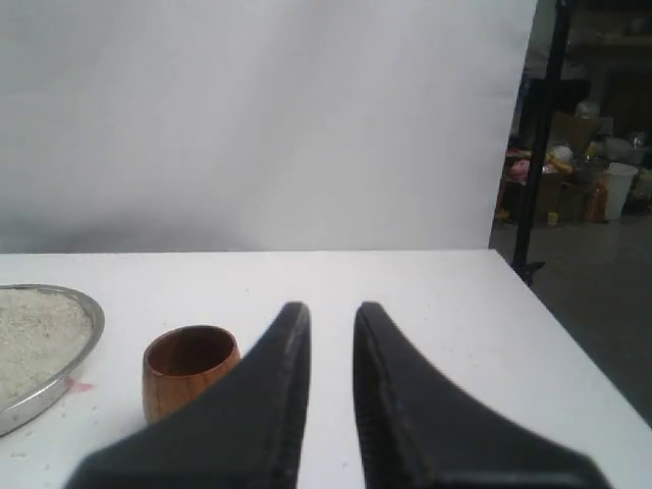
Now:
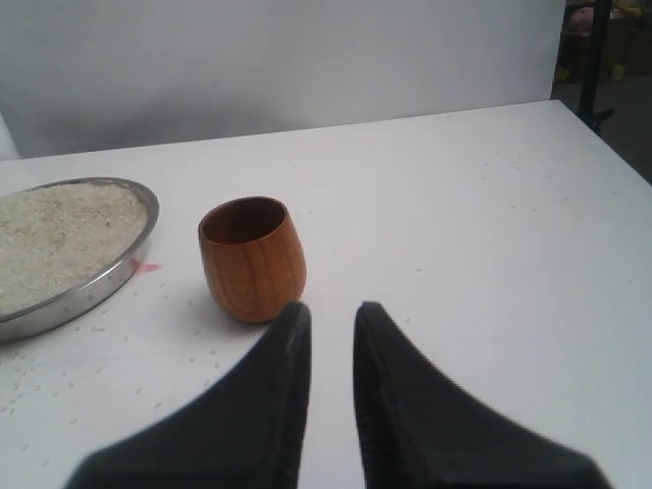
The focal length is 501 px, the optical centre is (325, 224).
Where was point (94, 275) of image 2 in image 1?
[25, 394]
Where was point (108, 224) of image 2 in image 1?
[48, 336]
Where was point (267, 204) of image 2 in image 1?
[216, 336]
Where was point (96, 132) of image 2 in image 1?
[51, 235]
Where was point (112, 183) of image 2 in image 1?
[60, 293]
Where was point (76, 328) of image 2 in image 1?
out of view
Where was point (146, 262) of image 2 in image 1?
[80, 380]
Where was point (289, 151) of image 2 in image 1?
[244, 273]
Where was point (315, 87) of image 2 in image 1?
[275, 214]
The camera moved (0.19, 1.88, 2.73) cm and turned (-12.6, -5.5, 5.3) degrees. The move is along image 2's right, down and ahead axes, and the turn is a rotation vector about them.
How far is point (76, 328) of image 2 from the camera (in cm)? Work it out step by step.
Match in image 1: out of view, so can't triangulate
Estimated depth ~ 40.7 cm
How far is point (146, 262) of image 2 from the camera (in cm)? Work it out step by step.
Match in image 1: (80, 380)
Lens distortion: small
With the camera's turn undone = (80, 380) rotated by (12.6, 5.5, -5.3) degrees = (156, 279)
Shift in y = 279 - 262 = 17 px
Pixels from centre = 279 - 224 = 55 px
Depth = (focal length * move down - pixels from centre * move ahead) / shift = (501 * 1.88 - 55 * 2.73) / 17 = (941.88 - 150.15) / 17 = 791.73 / 17 = 46.6 cm
